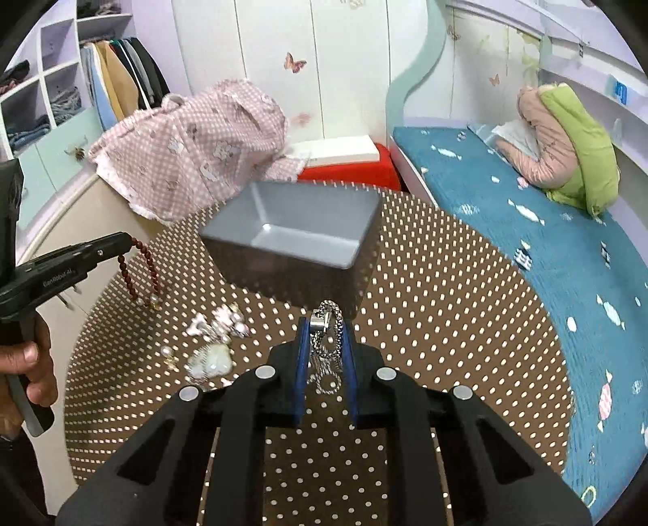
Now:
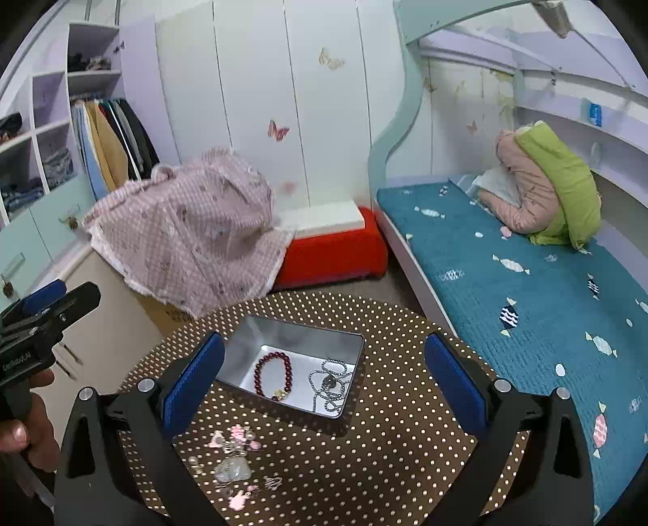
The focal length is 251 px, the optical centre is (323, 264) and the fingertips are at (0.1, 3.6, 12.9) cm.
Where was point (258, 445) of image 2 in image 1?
[245, 329]
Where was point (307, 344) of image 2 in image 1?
[315, 214]
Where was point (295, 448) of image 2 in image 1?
[290, 334]
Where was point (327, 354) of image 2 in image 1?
[338, 228]
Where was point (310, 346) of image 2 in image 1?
[318, 218]
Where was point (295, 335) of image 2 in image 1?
[303, 202]
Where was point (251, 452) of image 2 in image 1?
[235, 338]
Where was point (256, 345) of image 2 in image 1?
[258, 224]
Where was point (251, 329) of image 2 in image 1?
[254, 200]
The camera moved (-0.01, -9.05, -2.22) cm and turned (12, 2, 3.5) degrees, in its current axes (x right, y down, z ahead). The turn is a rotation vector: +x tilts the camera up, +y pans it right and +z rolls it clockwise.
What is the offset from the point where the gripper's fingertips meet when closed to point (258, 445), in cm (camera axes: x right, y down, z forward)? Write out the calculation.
Same point in image 1: (245, 329)
Lens distortion: too large to triangulate
Depth by eye: about 20.4 cm
Right of the camera: about -6.8 cm
Down from the camera: about 19.0 cm
From the fingertips = (right, down, depth) - fingertips = (-6.8, 19.0, 20.4) - (0.1, 3.6, 12.9) = (-6.9, 15.4, 7.5) cm
Between the fingers? no
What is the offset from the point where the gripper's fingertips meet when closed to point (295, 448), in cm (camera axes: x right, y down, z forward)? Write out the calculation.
Same point in image 1: (290, 334)
Lens distortion: too large to triangulate
Depth by eye: about 20.5 cm
Right of the camera: about -2.9 cm
Down from the camera: about 19.0 cm
From the fingertips = (right, down, depth) - fingertips = (-2.9, 19.0, 20.5) - (0.1, 3.6, 12.9) = (-3.0, 15.4, 7.6) cm
Between the fingers? no
